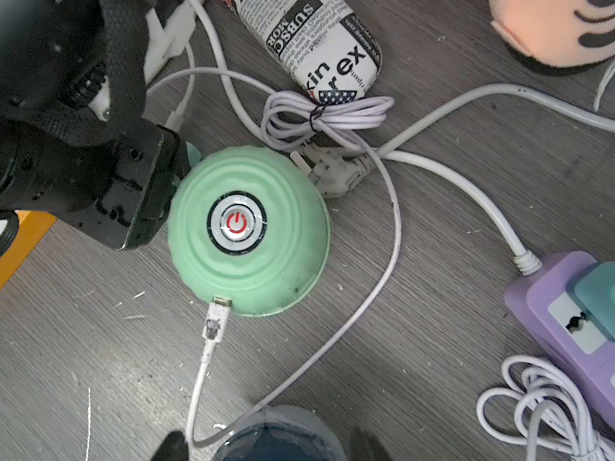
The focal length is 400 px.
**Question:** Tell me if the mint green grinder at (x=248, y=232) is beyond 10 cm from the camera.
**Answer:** yes

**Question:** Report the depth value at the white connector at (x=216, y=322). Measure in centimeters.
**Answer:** 18.6 cm

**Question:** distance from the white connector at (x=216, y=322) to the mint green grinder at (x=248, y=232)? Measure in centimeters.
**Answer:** 4.2 cm

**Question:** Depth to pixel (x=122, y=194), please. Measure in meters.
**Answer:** 0.203 m

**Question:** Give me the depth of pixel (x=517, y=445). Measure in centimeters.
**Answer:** 27.7 cm

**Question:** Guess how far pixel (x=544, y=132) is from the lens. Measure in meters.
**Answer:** 0.298 m

